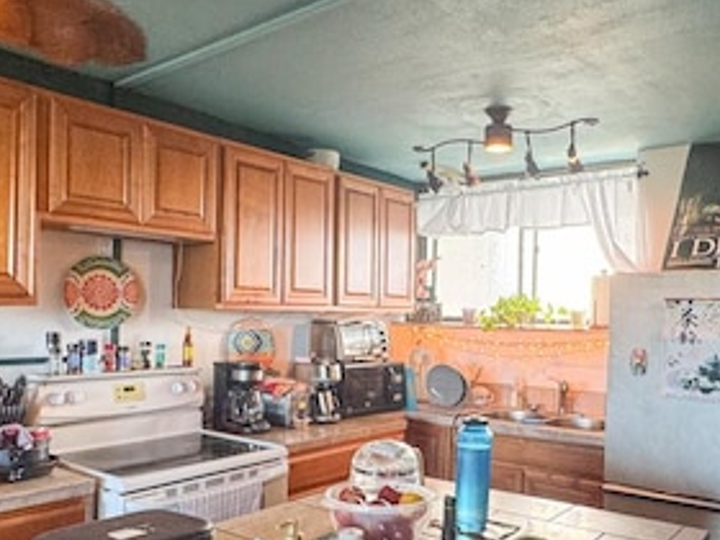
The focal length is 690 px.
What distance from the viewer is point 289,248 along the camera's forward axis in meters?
3.60

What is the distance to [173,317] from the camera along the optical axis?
138 inches

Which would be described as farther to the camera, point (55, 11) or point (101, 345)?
point (101, 345)

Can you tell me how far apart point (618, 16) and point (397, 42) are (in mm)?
761

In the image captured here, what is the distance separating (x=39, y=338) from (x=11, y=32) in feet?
3.84

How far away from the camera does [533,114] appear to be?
3377 millimetres

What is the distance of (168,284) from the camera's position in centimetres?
347

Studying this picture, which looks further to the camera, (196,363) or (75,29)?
(196,363)

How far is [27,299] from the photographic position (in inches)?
103

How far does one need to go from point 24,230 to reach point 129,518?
1.56 m

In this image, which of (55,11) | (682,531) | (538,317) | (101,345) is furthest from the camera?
(538,317)

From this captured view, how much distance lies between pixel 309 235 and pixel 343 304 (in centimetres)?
45

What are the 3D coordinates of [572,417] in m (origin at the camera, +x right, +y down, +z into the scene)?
(1.25, 0.87, 3.90)

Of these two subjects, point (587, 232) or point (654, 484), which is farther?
point (587, 232)

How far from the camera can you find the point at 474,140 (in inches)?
153

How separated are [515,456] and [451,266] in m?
1.61

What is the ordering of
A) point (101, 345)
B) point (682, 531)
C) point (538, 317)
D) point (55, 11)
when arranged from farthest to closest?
point (538, 317) → point (101, 345) → point (55, 11) → point (682, 531)

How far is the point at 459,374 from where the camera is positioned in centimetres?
436

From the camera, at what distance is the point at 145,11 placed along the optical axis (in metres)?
2.52

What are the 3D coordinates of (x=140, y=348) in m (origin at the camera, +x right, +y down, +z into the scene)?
(-1.03, 0.39, 3.33)

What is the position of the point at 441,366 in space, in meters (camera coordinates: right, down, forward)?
(0.54, 0.65, 4.45)

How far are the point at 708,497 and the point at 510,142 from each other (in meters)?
1.79

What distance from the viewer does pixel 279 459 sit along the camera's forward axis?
2963 mm
